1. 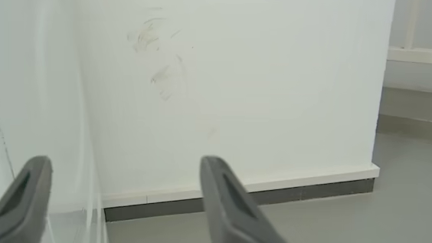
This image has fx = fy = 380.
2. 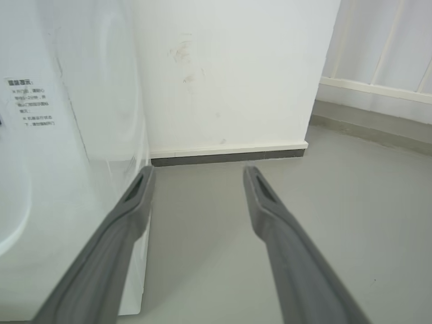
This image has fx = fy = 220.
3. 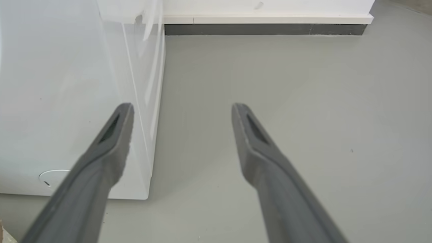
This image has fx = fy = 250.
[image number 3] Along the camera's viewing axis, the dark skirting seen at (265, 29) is 34 inches out.
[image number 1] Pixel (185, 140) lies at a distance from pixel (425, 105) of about 37 inches.
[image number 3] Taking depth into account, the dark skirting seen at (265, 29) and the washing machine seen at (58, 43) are 31 inches apart.
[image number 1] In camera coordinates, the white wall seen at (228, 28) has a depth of 34 inches.
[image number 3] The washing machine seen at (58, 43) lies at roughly 7 inches from the camera.
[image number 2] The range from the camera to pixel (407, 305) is 22 inches.
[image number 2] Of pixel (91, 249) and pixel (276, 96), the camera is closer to pixel (91, 249).
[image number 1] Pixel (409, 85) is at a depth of 62 inches.
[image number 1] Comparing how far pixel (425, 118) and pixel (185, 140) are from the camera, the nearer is pixel (185, 140).
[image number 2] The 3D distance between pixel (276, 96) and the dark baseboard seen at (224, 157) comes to 13 inches.
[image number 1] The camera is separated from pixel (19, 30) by 12 inches.
